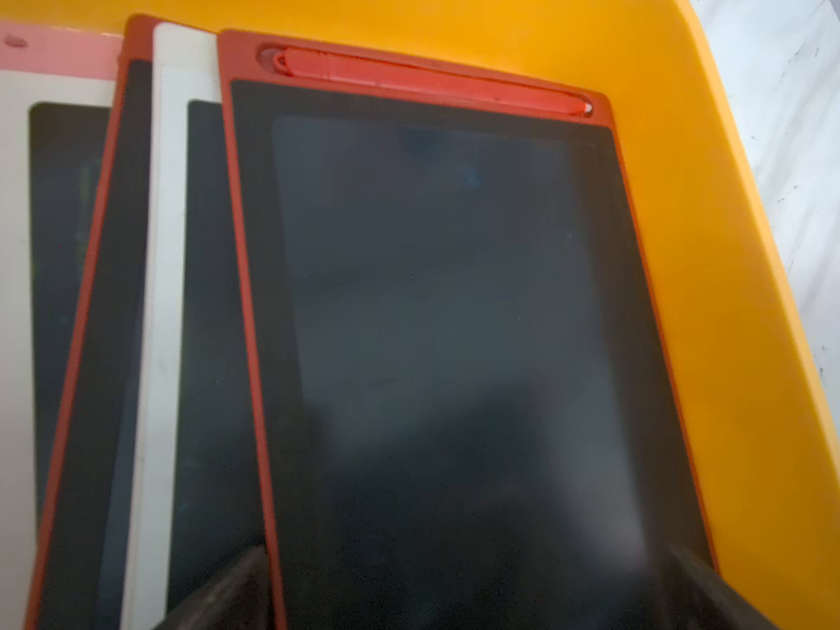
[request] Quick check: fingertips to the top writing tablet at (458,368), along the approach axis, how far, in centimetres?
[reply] Still 4.5 centimetres.
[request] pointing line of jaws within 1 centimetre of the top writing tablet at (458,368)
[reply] Nope.
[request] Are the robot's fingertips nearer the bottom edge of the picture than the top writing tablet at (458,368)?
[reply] Yep.
